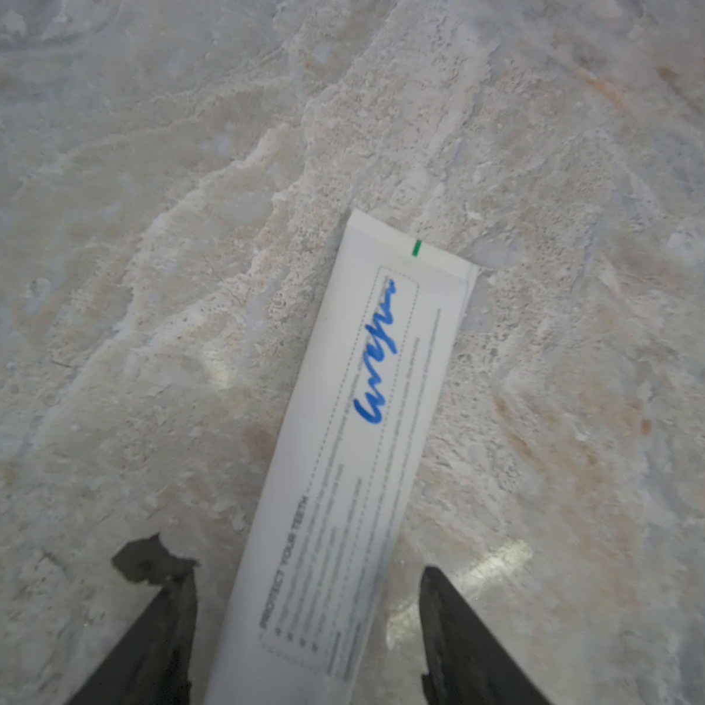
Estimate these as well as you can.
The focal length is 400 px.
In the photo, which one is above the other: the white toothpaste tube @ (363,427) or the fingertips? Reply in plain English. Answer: In the photo, the white toothpaste tube @ (363,427) is above the fingertips.
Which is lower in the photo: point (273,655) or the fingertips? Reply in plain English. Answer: In the photo, point (273,655) appears lower than the fingertips.
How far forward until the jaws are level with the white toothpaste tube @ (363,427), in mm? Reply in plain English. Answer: The axial distance from the jaws to the white toothpaste tube @ (363,427) is 34 mm.
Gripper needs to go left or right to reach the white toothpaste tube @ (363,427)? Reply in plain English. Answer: In the photo, the white toothpaste tube @ (363,427) is found to the right of the gripper.
